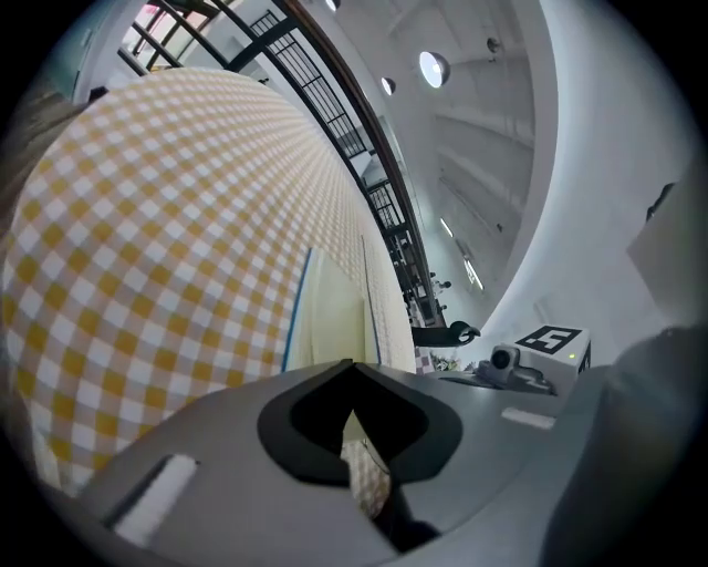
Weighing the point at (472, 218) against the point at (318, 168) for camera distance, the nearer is the point at (318, 168).
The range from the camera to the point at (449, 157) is 4.94 m.
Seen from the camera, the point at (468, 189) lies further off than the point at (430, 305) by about 2.31 m.
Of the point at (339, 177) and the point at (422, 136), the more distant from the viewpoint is the point at (422, 136).
